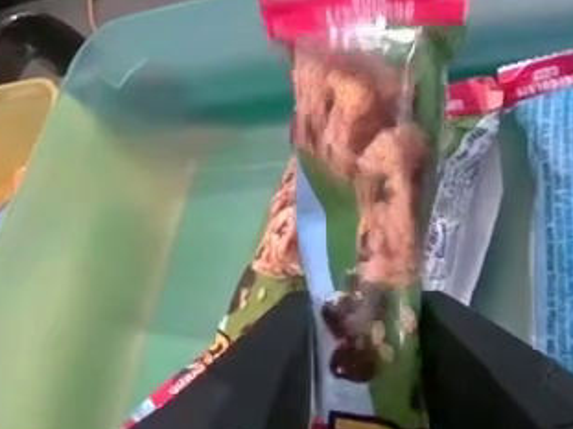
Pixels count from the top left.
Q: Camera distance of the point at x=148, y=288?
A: About 0.246 m.
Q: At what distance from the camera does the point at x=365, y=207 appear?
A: About 0.090 m.
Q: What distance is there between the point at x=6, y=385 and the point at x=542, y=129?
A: About 0.189 m.
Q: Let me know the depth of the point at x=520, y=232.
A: About 0.166 m.
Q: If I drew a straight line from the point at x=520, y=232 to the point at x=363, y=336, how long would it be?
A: About 0.096 m.
